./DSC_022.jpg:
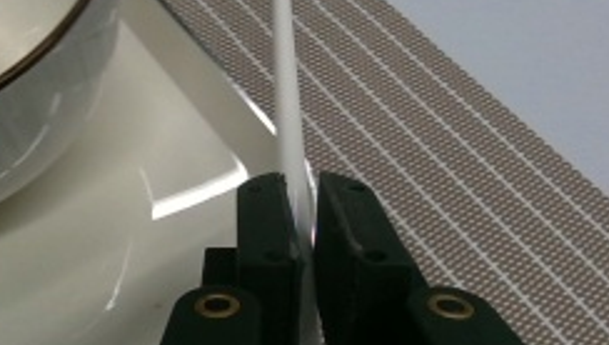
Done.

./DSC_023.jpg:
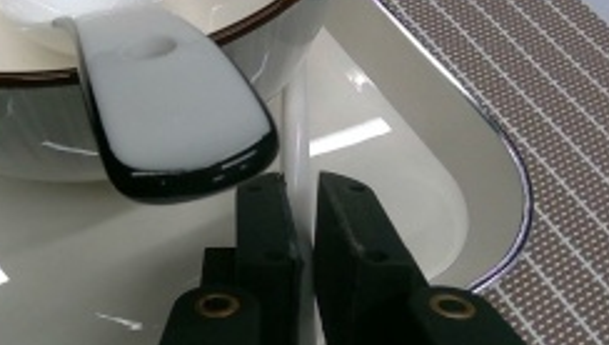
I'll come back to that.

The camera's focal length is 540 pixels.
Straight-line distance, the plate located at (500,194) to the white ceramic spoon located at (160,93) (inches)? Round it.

Approx. 4 in.

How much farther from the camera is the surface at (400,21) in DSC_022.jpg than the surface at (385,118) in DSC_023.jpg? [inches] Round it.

2 in.

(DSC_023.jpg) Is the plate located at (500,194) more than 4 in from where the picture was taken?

Yes.

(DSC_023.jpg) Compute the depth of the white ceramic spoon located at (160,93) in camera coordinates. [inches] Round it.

Approx. 2 in.

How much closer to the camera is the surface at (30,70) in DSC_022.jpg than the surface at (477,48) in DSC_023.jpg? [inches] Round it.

4 in.

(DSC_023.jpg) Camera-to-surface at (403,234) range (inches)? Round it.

Approx. 6 in.

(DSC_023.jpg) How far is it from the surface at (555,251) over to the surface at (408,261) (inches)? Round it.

Approx. 3 in.

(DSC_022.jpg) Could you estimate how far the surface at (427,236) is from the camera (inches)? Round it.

Approx. 7 in.

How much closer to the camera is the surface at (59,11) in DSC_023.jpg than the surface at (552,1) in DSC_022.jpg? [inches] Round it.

4 in.

